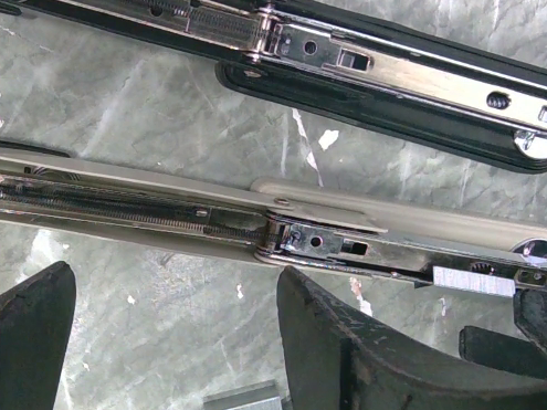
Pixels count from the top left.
Prompt: what is distance of point column 33, row 39 to the camera
Answer in cm.
Response: 15.7cm

Prompt: Depth estimate for point column 414, row 356, please. Answer in cm.
Response: 8.3cm

Prompt: Does point column 504, row 359 sit beyond the 10cm mark from the camera?
Response: yep

